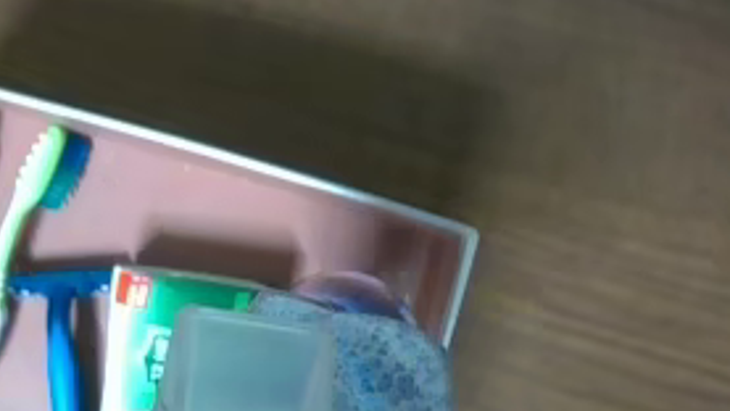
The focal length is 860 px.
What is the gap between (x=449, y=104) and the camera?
0.313 m

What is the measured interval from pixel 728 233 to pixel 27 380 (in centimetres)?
25.2

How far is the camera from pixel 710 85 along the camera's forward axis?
31.5cm

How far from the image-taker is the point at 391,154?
313 mm

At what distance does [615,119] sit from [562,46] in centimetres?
3.1

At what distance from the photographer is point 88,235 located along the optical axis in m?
0.307

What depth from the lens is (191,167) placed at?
30.9cm

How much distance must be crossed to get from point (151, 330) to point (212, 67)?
100mm

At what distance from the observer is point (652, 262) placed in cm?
31.2

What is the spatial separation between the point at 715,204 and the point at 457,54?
0.099m

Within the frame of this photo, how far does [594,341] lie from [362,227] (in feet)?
0.286

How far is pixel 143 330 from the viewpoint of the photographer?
27.9 cm

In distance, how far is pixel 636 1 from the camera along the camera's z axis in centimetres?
31.6

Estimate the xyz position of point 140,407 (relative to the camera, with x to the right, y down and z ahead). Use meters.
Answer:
(-0.074, 0.067, 0.275)

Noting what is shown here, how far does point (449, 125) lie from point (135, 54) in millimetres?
117

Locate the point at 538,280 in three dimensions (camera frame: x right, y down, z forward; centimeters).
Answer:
(5.8, 2.6, 31.2)

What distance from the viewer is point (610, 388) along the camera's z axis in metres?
0.310

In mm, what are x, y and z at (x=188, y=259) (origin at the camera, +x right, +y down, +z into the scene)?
(-65, 20, 308)
